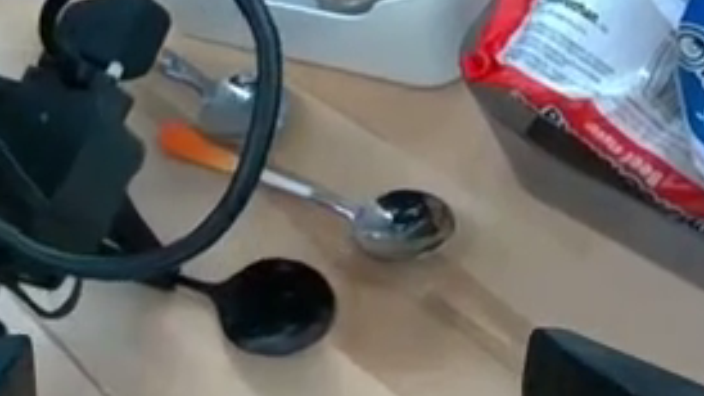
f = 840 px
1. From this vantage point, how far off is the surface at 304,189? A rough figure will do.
About 39 cm.
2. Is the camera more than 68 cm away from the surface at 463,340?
nope
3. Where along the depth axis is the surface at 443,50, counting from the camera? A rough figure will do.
Around 37 cm.
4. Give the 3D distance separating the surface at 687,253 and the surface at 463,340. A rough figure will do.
It comes to 9 cm.
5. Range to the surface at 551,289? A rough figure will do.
The surface at 551,289 sits about 35 cm away.
